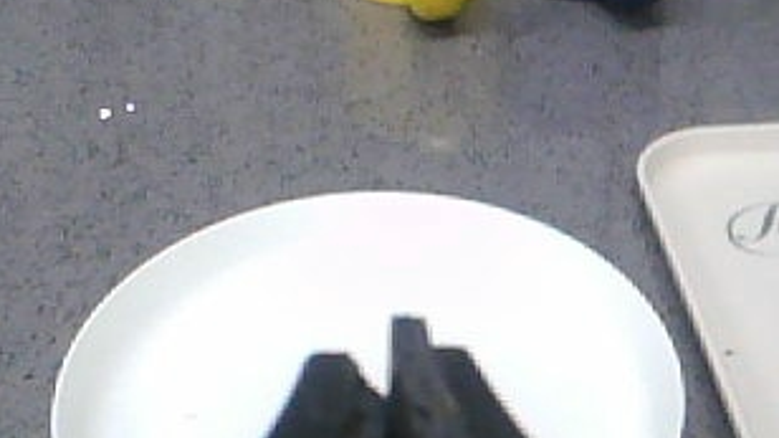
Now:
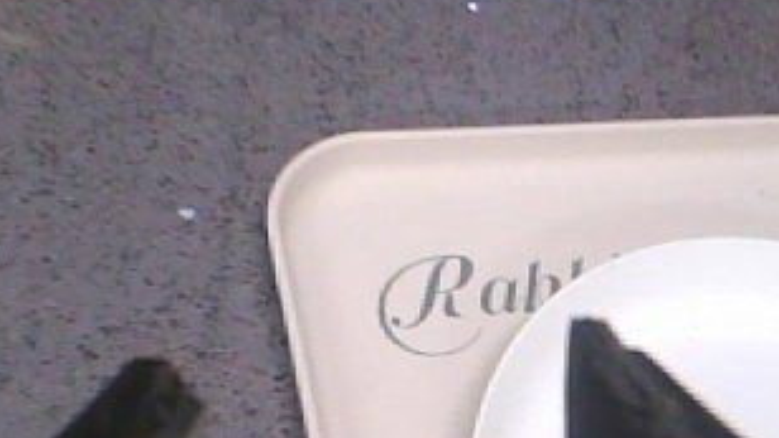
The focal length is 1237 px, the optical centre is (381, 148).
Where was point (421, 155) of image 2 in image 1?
[751, 147]
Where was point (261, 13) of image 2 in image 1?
[622, 83]
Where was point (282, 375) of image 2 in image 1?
[657, 267]
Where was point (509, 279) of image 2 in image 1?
out of view
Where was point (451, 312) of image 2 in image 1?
out of view
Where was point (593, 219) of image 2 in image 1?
out of view
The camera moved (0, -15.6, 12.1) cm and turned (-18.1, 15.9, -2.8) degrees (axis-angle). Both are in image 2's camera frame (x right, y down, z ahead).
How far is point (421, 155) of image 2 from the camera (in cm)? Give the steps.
Same point in image 1: (751, 147)
Lens distortion: small
Without the rotation = (751, 147) rotated by (18.1, -15.9, 2.8) degrees = (413, -241)
Disparity in y = -241 - 155 = -396 px
Pixels from centre = -241 - 148 = -389 px
Depth = (focal length · move down - pixels from centre · move ahead) / disparity = (1237 · (-15.6) - (-389) · 12.1) / (-396) = (-19297.2 - (-4706.9)) / (-396) = -14590.3 / (-396) = 36.8 cm
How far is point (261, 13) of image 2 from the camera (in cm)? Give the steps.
Same point in image 1: (622, 83)
Lens distortion: small
Without the rotation = (622, 83) rotated by (18.1, -15.9, 2.8) degrees = (290, -323)
Disparity in y = -323 - 13 = -336 px
Pixels from centre = -323 - 148 = -471 px
Depth = (focal length · move down - pixels from centre · move ahead) / disparity = (1237 · (-15.6) - (-471) · 12.1) / (-336) = (-19297.2 - (-5699.1)) / (-336) = -13598.1 / (-336) = 40.5 cm
